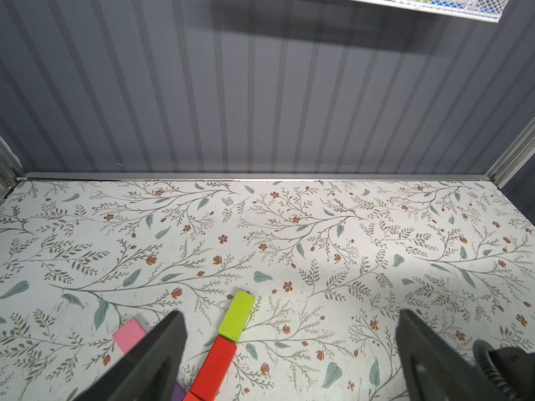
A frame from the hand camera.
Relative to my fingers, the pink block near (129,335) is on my left.
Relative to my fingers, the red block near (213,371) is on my left.
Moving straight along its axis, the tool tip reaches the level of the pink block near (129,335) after 0.13 m.
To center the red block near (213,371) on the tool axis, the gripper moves 0.09 m left and 0.24 m down.
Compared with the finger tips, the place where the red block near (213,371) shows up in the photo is lower.
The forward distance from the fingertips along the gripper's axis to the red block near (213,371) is 0.11 m.
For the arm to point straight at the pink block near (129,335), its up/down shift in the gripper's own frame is 0.22 m down.
